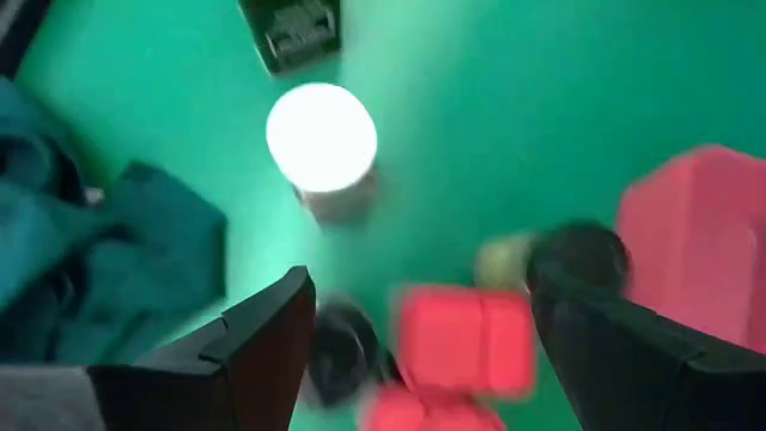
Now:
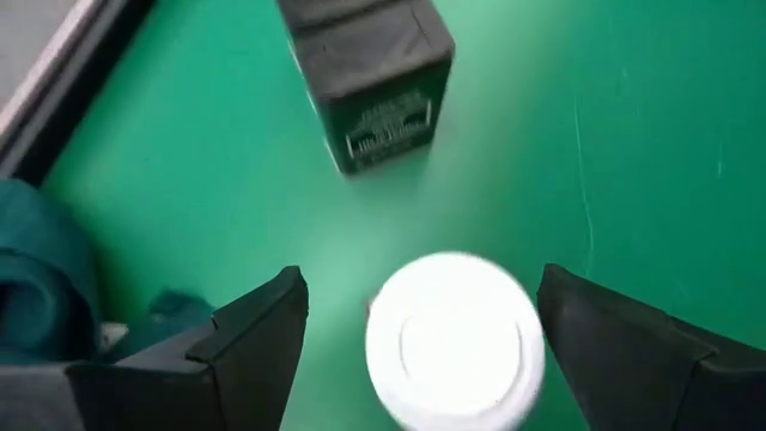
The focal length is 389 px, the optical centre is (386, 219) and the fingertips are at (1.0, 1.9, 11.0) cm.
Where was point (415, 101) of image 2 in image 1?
[317, 7]
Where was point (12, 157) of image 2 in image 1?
out of view
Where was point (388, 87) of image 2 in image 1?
out of view
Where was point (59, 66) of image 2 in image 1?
out of view
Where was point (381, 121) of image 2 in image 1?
[292, 23]
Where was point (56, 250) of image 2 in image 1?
[41, 125]
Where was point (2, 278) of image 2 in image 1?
[3, 134]
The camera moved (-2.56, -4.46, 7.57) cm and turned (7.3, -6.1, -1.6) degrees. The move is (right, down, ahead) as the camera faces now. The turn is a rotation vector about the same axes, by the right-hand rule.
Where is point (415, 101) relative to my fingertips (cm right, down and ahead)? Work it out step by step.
Same point in image 1: (317, 7)
Lens distortion: small
Without the rotation = (317, 7) rotated by (-7.3, 6.1, 1.6) degrees = (367, 68)
Shift in x = 367 - 415 = -48 px
Pixels from centre = 367 - 386 = -19 px
Depth = (focal length × move right - pixels from centre × move ahead) / shift = (389 × (-2.56) - (-19) × 7.57) / (-48) = (-995.84 - (-143.83)) / (-48) = -852.01 / (-48) = 17.8 cm
Right of the camera = (x - centre x) × depth / focal length = (415 - 386) × 17.8 / 389 = 1.3 cm
Down from the camera = (y - centre y) × depth / focal length = (101 - 219) × 17.8 / 389 = -5.4 cm
Offset = (right, down, depth) - fingertips = (1.3, -5.4, 17.8) - (1.0, 1.9, 11.0) = (0.3, -7.3, 6.8) cm
Between the fingers? no
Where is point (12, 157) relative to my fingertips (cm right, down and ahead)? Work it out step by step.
Same point in image 1: out of view, so can't triangulate
Depth by eye ≈ 20.7 cm
Right of the camera ≈ -20.2 cm
Down from the camera ≈ -3.3 cm
Offset = (right, down, depth) - fingertips = (-20.2, -3.3, 20.7) - (1.0, 1.9, 11.0) = (-21.2, -5.2, 9.7) cm
Between the fingers? no
